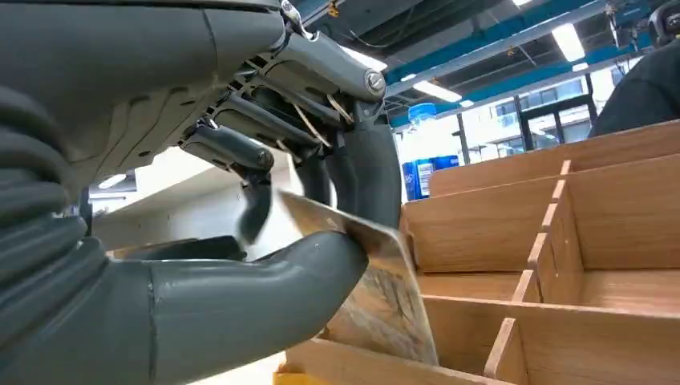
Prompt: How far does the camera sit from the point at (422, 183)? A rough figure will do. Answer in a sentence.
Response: Along the camera's viewing axis, the point at (422, 183) is 33 centimeters out.

